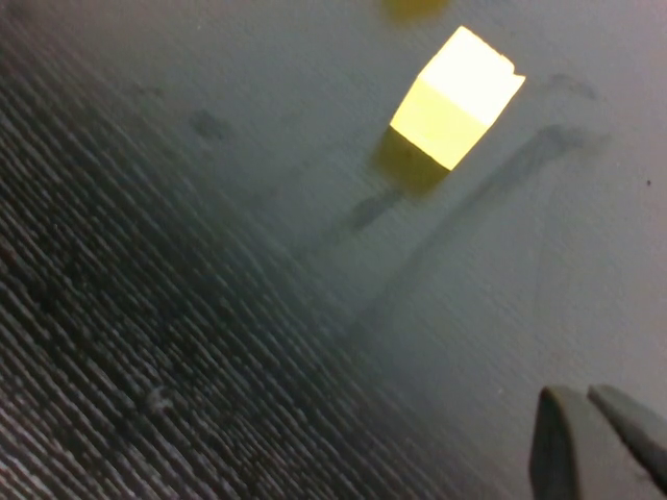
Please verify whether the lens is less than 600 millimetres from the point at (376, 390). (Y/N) Y.
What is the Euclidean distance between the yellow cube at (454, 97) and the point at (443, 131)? I'd say 19 millimetres.
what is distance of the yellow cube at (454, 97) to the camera Roughly 256 millimetres.
